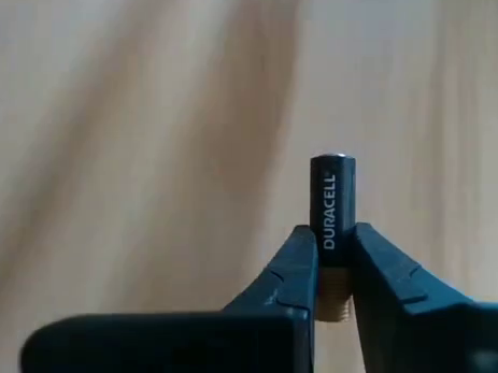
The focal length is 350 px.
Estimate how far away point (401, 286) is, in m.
0.066
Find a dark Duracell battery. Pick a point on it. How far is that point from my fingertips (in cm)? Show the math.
Where the fingertips would meet: pixel (332, 238), depth ≈ 10.9 cm
Dark Duracell battery: pixel (331, 190), depth ≈ 9.7 cm
Forward = object depth - fingertip depth = 9.7 - 10.9 = -1.2 cm
Right of the fingertips ≈ -0.1 cm
Down from the fingertips ≈ -1.5 cm
Total distance = sqrt(forward^2 + right^2 + down^2) = sqrt((-1.2)^2 + (-0.1)^2 + (-1.5)^2) = 1.9 cm
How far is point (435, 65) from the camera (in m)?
0.177
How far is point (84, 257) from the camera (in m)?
0.123
